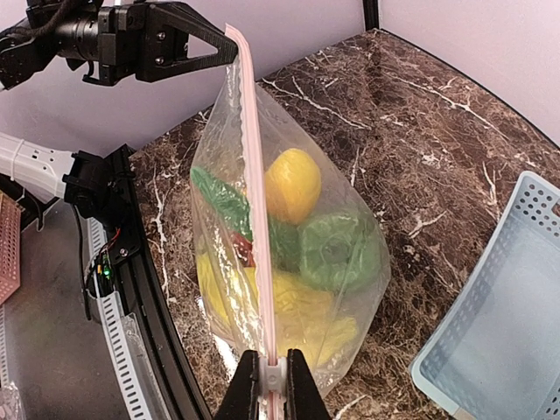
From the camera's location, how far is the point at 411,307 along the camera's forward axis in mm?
326

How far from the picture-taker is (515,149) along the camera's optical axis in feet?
1.270

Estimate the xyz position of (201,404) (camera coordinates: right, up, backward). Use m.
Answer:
(-0.090, -0.248, -0.321)

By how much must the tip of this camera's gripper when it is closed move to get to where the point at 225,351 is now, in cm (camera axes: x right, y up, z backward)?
(-6.0, -12.9, -26.0)

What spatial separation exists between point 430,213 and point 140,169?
1.781ft

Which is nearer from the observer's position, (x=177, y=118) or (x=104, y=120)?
(x=104, y=120)

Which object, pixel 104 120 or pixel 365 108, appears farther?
pixel 104 120

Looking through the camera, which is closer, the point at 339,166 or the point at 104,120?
the point at 339,166

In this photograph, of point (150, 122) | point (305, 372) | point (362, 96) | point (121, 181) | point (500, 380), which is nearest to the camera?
point (305, 372)

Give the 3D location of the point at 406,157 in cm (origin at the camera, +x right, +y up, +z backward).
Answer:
(21.2, 8.3, -43.5)

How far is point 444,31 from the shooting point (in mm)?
503

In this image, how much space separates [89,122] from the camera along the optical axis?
55.8 cm

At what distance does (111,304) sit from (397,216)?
0.463 m

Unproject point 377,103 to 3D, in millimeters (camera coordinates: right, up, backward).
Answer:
(196, 198, -510)

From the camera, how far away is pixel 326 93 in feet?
1.824

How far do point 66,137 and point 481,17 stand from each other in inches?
35.44

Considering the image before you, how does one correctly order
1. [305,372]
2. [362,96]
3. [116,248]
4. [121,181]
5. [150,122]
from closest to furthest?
[305,372] → [116,248] → [362,96] → [121,181] → [150,122]

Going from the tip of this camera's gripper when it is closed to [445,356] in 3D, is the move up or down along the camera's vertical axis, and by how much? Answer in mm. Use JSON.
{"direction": "down", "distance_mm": 119}

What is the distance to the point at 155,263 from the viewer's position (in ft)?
1.479

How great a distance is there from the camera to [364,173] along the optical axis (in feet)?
1.443

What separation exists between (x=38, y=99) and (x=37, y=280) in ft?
1.263

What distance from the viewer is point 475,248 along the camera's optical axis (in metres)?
0.336

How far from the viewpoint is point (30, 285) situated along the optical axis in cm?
50.0

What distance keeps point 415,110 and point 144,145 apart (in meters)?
0.562

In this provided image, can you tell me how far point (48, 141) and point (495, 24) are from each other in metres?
0.948

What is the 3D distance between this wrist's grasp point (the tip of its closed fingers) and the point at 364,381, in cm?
27.2

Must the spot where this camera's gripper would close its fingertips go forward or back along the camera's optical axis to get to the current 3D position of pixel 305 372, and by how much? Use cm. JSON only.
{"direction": "back", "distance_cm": 1.7}
